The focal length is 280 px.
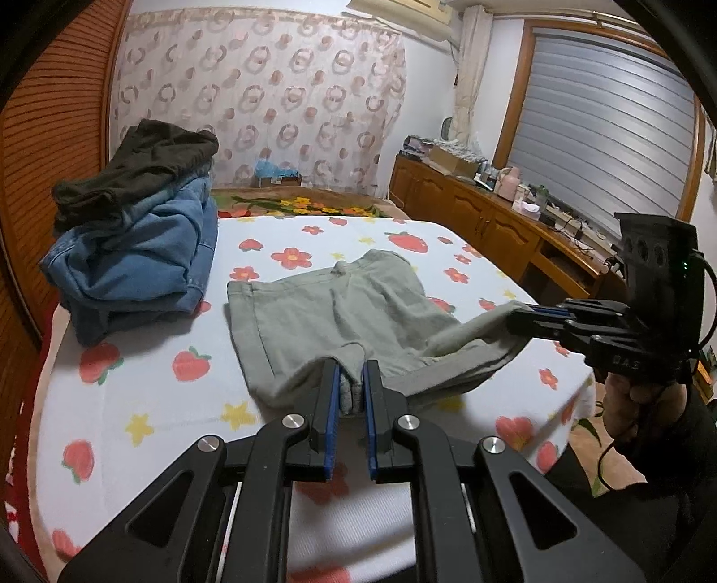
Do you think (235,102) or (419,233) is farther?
(235,102)

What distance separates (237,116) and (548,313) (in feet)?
6.874

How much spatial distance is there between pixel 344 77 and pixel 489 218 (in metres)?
1.443

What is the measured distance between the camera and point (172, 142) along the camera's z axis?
0.254 meters

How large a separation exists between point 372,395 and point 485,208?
1.666m

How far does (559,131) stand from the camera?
120.0cm

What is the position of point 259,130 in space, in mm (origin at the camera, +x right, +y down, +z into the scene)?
(-652, -1231, 1640)

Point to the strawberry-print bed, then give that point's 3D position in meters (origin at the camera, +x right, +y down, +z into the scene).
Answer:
(148, 404), at (-0.148, 0.073, 0.155)

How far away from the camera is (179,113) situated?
51.70 inches

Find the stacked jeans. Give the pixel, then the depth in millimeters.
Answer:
(135, 260), 177 millimeters

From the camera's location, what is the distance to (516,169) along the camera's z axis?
56.76 inches

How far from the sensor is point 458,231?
5.446 feet

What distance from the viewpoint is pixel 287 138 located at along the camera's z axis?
1.751 meters

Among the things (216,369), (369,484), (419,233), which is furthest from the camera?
(419,233)

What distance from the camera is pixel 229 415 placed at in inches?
6.73

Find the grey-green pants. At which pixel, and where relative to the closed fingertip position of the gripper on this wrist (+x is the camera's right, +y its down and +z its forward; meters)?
(332, 314), offset (-0.018, -0.024, 0.140)

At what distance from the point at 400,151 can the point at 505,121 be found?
0.925 metres

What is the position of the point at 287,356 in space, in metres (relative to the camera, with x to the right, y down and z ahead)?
(-0.052, 0.043, 0.219)

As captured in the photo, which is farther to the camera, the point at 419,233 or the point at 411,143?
the point at 411,143

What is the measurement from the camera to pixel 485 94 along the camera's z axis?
1.559m

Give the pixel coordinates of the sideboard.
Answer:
(493, 224)
